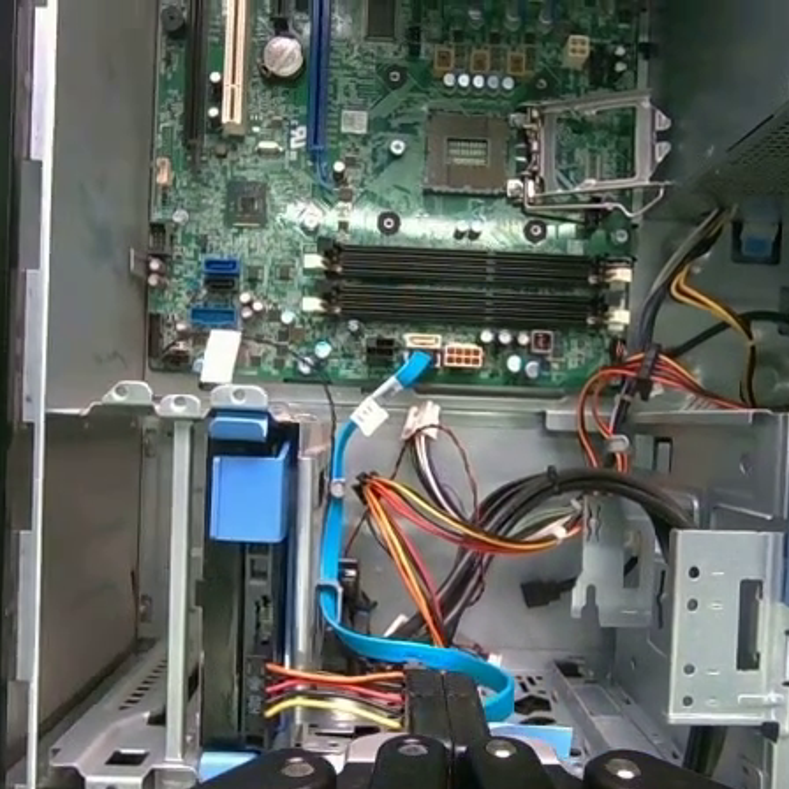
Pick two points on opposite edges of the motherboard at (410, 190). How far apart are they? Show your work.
Real span ≈ 23.1 cm
Edge pixels: (153, 181), (617, 198)
Span in the image = √((617 − 153)² + (198 − 181)²) = 464 px
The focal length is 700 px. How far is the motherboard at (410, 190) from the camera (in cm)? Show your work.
Distance from the camera = focal length × real span / span in the image = 700 × 23.1 / 464 = 34.8 cm
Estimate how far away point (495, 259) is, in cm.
34.8
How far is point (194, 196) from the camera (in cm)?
34.9
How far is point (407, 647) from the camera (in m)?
0.26
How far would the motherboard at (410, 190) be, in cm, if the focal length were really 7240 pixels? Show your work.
Distance from the camera = focal length × real span / span in the image = 7240 × 23.1 / 464 = 360.4 cm
